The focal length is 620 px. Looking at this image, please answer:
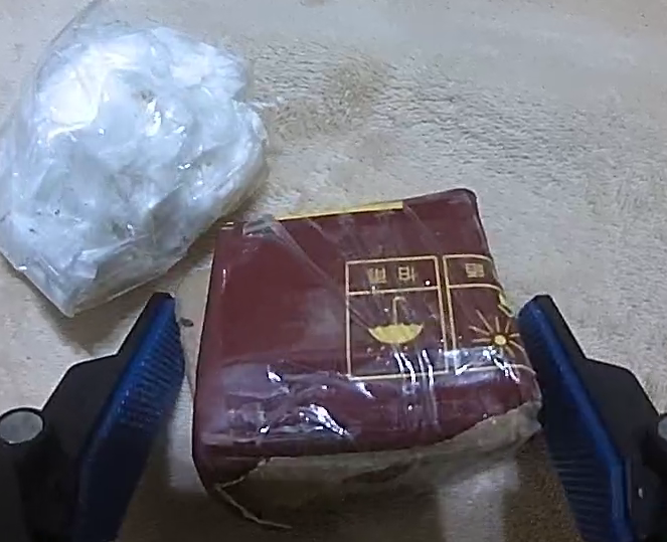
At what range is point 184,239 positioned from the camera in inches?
4.42

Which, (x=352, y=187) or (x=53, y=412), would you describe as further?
(x=352, y=187)

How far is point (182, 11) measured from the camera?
0.506 ft

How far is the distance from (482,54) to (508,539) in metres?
0.115

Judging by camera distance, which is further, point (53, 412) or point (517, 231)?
point (517, 231)

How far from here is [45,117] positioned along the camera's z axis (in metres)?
0.099

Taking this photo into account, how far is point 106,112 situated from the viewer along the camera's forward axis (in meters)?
0.100

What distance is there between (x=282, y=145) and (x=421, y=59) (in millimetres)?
43

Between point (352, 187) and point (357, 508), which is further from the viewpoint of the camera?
point (352, 187)

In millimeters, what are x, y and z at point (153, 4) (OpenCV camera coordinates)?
(-51, -73, 156)

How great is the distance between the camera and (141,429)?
0.302 ft

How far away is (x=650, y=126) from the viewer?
0.456ft

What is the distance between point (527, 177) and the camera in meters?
0.134

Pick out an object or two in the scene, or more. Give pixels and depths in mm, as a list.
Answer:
- maroon packet (355, 345): 96 mm

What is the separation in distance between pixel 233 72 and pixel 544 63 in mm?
83

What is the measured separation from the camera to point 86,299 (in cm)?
10.8

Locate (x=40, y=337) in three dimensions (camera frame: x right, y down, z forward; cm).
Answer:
(-6.1, 1.6, 12.0)

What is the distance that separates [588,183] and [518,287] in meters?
0.032
